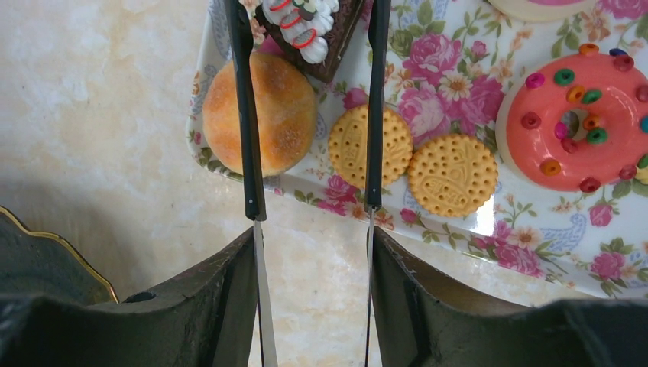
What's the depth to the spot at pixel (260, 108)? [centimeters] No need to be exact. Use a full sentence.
The z-distance from the camera to the spot at pixel (260, 108) is 17 cm.

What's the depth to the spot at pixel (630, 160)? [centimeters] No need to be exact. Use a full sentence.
The z-distance from the camera to the spot at pixel (630, 160) is 15 cm.

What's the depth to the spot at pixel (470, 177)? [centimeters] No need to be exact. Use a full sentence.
The z-distance from the camera to the spot at pixel (470, 177) is 18 cm.

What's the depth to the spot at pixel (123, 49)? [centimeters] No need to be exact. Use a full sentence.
The z-distance from the camera to the spot at pixel (123, 49) is 22 cm.

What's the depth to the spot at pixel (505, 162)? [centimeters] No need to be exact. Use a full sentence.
The z-distance from the camera to the spot at pixel (505, 162) is 18 cm.

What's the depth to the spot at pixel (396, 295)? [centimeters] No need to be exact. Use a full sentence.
The z-distance from the camera to the spot at pixel (396, 295) is 9 cm.

